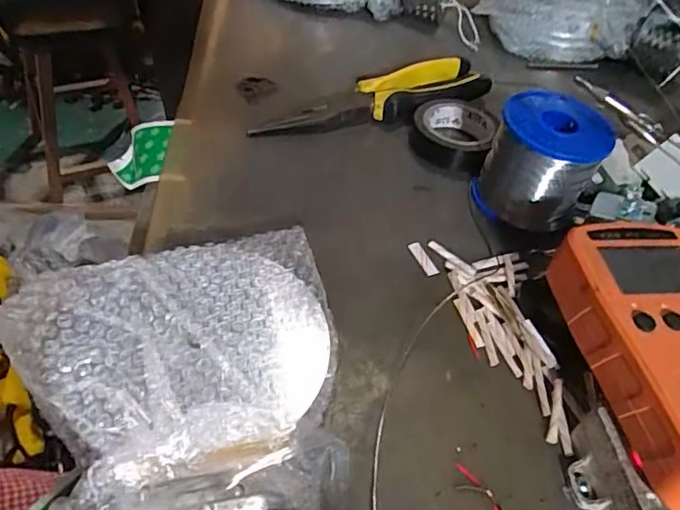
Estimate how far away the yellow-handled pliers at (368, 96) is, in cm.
40.7
